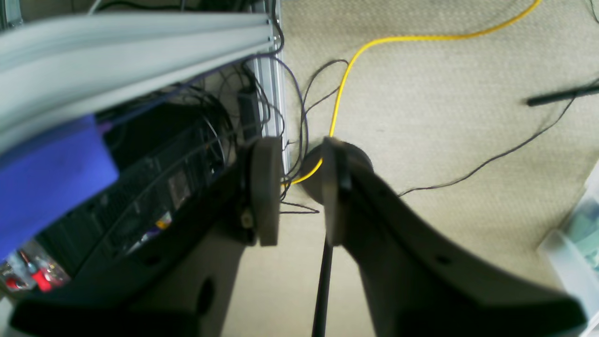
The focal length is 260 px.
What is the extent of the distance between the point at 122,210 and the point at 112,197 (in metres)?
0.03

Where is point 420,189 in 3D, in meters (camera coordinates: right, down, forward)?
(0.347, 0.061, 0.743)

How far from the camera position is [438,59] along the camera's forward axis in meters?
0.57

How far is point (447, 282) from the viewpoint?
0.159ft

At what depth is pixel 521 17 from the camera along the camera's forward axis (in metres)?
0.50

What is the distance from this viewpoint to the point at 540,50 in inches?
20.66

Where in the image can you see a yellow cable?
(374, 43)

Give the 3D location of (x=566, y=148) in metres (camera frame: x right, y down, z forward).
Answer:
(0.645, -0.050, 0.611)

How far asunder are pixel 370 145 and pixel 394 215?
655 mm

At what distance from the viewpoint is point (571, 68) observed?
0.53 meters

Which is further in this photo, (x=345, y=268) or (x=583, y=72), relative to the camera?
(x=345, y=268)

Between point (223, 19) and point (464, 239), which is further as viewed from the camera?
point (464, 239)

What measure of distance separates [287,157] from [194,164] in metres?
0.26

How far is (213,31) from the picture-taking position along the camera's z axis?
32.8 cm

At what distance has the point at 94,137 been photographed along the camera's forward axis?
0.541 feet

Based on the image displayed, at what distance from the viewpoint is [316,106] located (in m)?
0.67

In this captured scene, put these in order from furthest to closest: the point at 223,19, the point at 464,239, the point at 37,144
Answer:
the point at 464,239 → the point at 223,19 → the point at 37,144

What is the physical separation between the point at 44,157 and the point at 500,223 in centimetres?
96.9
